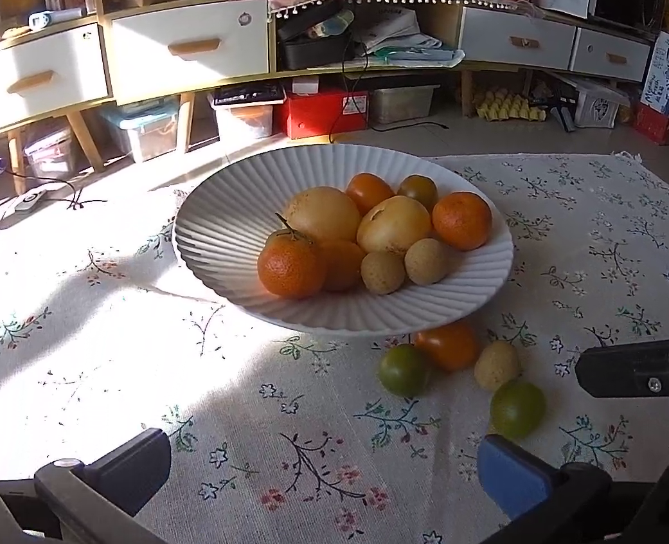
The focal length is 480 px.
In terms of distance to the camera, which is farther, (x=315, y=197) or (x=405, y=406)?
(x=315, y=197)

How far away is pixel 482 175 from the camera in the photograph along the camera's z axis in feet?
1.415

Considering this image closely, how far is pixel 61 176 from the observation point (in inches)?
41.84

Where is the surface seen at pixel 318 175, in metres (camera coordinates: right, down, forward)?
(-0.012, -0.073, 0.358)

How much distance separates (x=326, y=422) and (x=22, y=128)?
1.115 meters

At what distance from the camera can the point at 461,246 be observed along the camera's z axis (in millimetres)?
281

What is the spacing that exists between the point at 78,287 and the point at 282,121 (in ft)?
3.443

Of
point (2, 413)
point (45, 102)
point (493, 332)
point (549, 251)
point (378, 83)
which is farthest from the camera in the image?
point (378, 83)

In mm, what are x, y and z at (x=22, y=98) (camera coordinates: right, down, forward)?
(-694, -415, 865)

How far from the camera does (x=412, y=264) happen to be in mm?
264

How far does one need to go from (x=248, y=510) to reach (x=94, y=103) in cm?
106.5

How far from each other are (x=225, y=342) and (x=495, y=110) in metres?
1.402

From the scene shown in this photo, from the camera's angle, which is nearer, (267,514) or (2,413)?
(267,514)

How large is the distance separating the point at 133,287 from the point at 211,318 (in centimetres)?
5.8

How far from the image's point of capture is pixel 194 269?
0.246 meters

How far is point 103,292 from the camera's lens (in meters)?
0.271

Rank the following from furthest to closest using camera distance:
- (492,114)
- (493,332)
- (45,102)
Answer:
1. (492,114)
2. (45,102)
3. (493,332)

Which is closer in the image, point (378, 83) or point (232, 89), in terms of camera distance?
point (232, 89)

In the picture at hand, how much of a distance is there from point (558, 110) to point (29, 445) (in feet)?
5.636

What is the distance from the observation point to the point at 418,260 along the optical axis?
0.264 m

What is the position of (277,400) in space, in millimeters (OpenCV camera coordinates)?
(-28, 63, 228)

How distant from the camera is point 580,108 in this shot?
4.779 ft

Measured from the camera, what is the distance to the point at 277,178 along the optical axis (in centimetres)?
34.9
